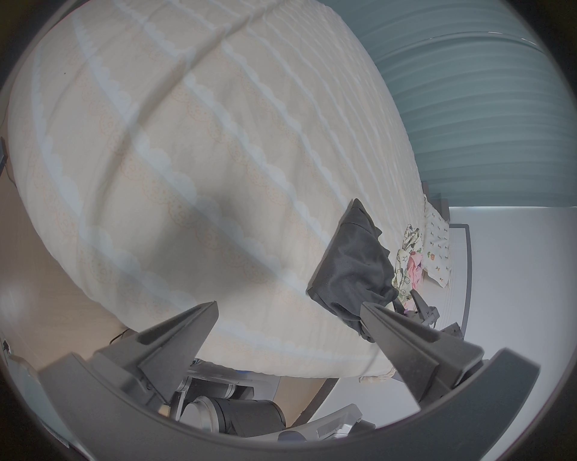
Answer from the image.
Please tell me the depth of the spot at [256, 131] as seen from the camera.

15.0 centimetres

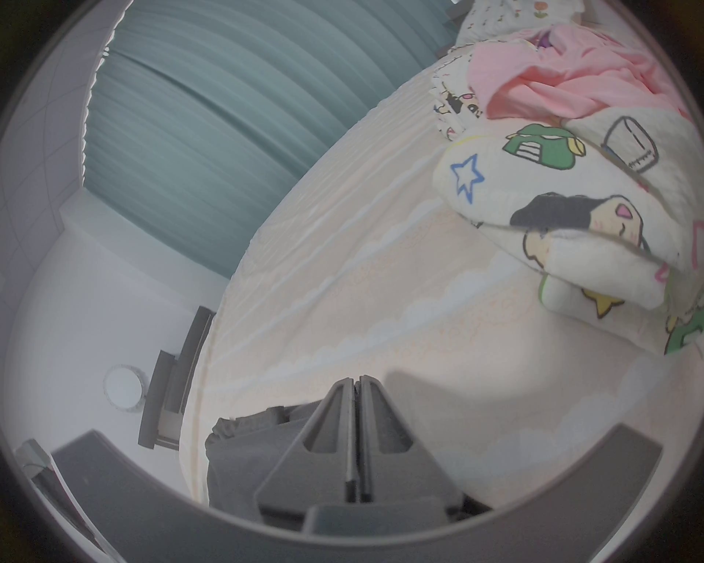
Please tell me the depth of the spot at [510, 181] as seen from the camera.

6.4 centimetres

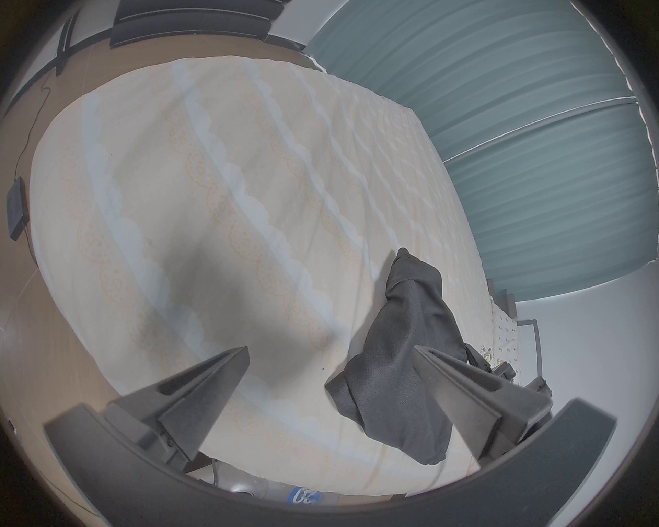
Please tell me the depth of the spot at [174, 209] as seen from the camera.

8.0 centimetres

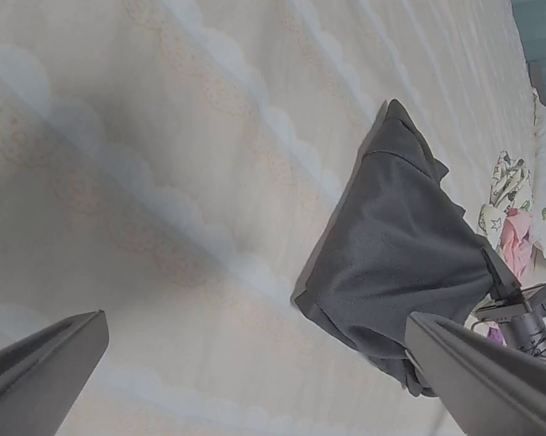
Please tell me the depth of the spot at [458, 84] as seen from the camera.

39.8 centimetres

